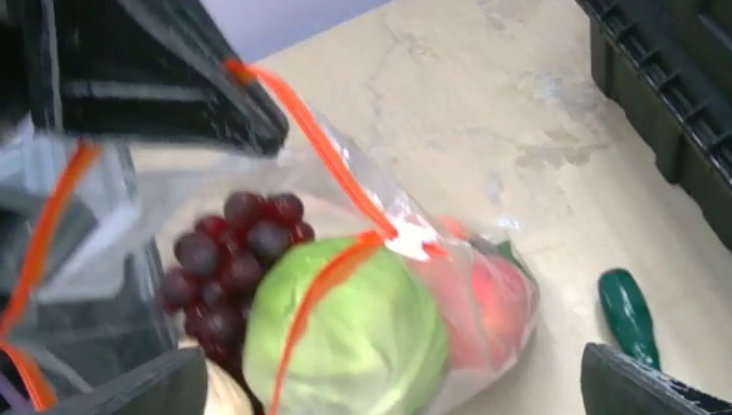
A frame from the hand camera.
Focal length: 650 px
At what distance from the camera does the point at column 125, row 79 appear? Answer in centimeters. It's 23.0 cm away.
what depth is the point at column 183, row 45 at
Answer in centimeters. Its depth is about 22.1 cm.
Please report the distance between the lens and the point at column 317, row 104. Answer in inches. 23.9 in or so.
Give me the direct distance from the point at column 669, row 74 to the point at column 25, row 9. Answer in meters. ~0.338 m
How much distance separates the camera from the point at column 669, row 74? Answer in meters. It's 0.376 m away.
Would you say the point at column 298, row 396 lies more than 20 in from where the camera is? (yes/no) no
